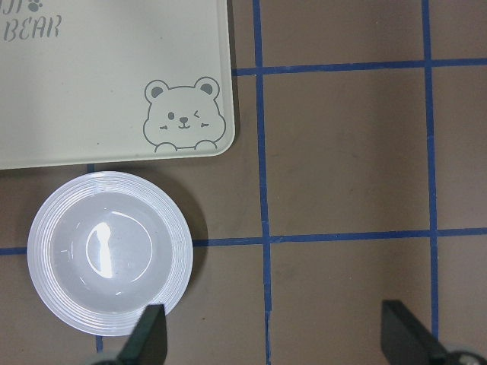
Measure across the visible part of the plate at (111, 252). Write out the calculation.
Real size ≈ 22.2 cm
Edges: (36, 290), (182, 213)
Size in pixels = √((182 − 36)² + (290 − 213)²) = 165 px
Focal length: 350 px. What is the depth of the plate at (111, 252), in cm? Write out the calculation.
Distance = focal length × real size / size in pixels = 350 × 22.2 / 165 = 47.1 cm
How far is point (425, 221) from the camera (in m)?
0.50
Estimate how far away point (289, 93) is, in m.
0.49
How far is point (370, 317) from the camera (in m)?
0.50
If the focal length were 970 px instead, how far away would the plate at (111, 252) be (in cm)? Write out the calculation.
Distance = focal length × real size / size in pixels = 970 × 22.2 / 165 = 130.5 cm
